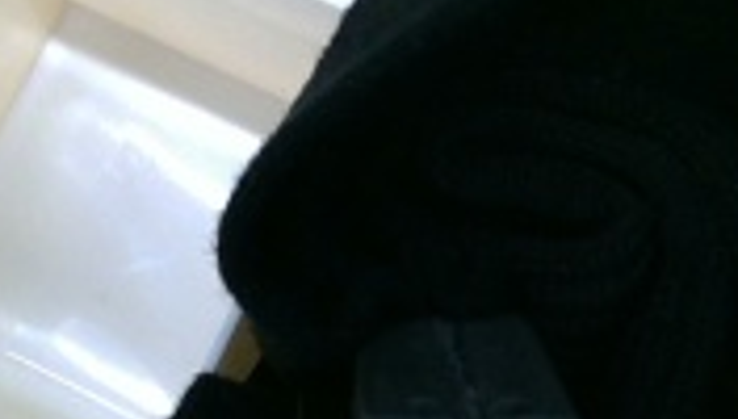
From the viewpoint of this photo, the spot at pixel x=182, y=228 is 14 cm away.
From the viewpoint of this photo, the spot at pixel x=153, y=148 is 15 cm away.
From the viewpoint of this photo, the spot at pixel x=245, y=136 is 15 cm away.
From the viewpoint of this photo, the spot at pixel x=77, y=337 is 14 cm away.
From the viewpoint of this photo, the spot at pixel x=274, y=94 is 15 cm away.
